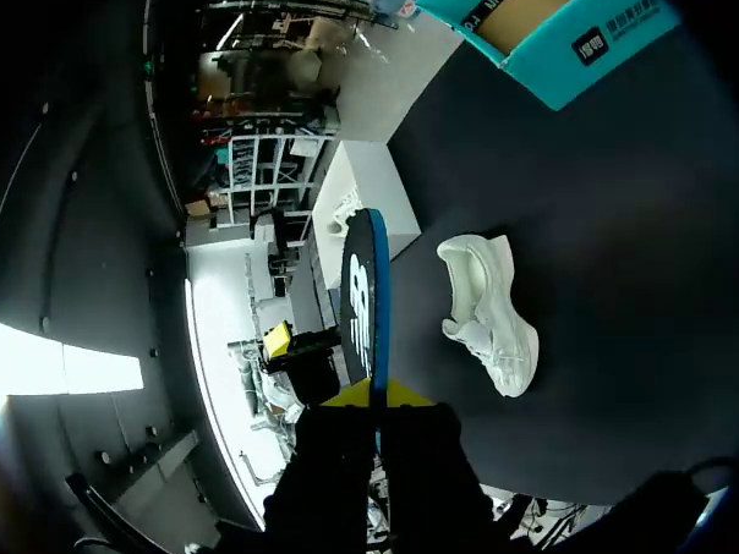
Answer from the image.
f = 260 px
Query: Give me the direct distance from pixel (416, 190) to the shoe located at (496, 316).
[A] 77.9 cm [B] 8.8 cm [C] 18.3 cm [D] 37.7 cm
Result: D
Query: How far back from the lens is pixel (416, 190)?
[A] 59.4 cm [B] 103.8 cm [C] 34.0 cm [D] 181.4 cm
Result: A
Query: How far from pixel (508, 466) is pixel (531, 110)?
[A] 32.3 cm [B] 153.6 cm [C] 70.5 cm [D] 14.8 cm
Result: C
